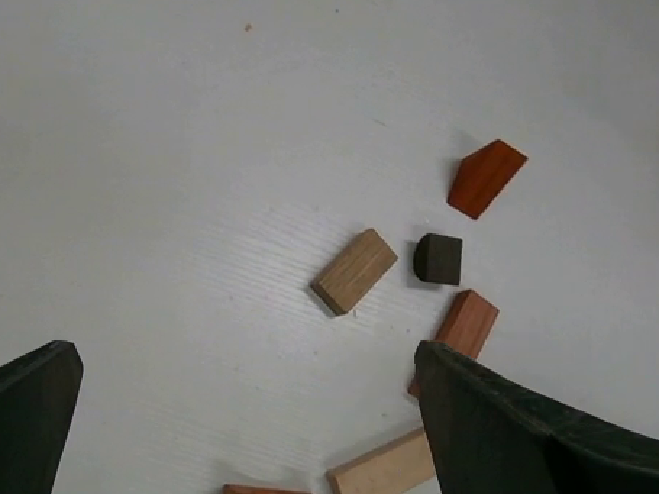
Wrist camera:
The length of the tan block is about 2.4in.
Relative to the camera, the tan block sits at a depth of 15.2in.
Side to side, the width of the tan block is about 1.3in.
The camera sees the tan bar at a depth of 14.6in.
